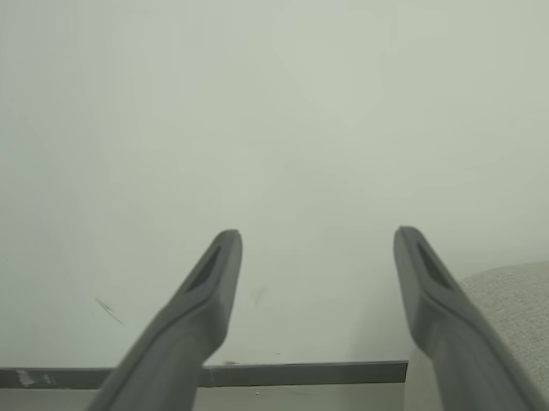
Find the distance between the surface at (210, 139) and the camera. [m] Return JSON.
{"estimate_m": 0.570}

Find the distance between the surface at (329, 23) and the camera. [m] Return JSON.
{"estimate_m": 0.505}

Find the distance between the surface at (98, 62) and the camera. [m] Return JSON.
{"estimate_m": 0.558}

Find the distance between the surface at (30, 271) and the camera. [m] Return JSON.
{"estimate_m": 0.676}

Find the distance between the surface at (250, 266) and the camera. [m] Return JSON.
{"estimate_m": 0.629}

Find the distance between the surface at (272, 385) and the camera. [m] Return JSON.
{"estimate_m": 0.705}

